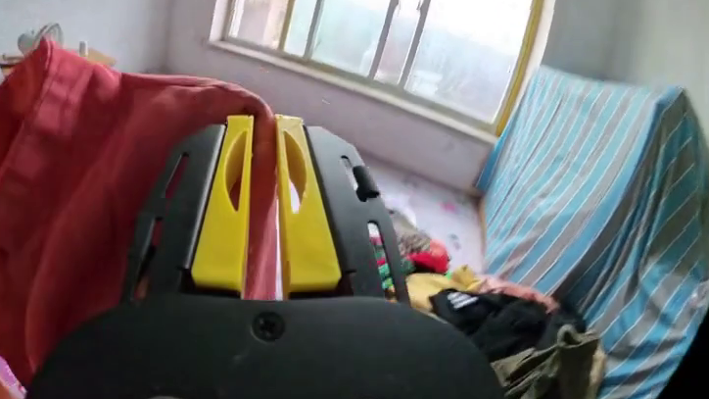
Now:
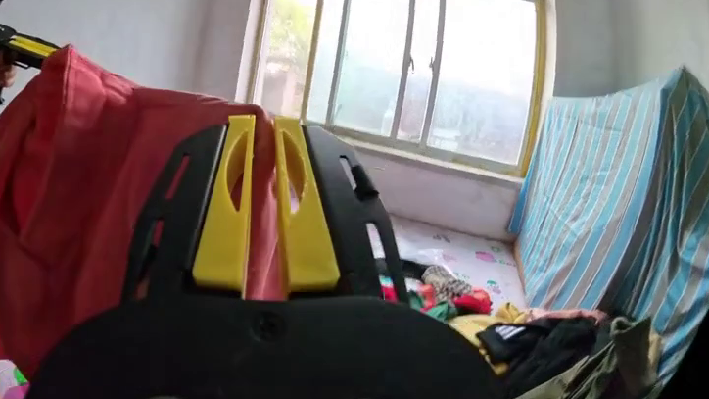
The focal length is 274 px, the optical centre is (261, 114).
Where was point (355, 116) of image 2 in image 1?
[335, 50]
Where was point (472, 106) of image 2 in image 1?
[456, 55]
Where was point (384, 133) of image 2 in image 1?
[362, 72]
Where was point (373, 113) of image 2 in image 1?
[354, 50]
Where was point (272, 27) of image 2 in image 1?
out of view
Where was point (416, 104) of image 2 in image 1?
[399, 45]
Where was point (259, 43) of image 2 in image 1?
out of view
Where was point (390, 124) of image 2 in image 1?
[369, 63]
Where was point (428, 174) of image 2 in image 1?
[403, 118]
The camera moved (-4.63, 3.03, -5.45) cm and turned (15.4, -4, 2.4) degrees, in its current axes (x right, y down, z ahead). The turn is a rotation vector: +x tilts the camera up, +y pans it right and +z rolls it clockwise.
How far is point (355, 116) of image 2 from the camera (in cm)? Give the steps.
Match in image 1: (335, 50)
Lens distortion: small
Corrected for the turn = (335, 50) rotated by (-15.4, 4, -2.4) degrees = (352, 121)
Disparity in y = 121 − 116 = 5 px, too small to triangulate
Depth by eye ≈ 211.2 cm
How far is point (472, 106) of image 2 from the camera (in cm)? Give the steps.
Match in image 1: (456, 55)
Lens distortion: too large to triangulate
Depth by eye ≈ 163.2 cm
